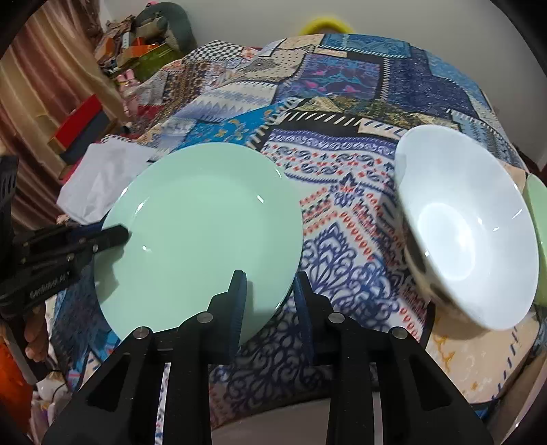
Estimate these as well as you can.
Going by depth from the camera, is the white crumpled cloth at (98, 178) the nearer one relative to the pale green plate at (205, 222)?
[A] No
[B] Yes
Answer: A
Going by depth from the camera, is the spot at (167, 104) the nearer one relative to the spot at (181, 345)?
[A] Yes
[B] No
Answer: B
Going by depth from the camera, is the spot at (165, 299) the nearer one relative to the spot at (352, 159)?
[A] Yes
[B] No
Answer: A
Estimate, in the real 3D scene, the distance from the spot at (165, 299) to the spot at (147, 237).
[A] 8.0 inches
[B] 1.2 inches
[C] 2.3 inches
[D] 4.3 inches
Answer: C
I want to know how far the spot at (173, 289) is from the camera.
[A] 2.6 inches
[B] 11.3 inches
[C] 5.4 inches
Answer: C
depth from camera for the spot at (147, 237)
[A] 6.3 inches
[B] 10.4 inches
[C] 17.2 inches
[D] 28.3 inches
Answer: A
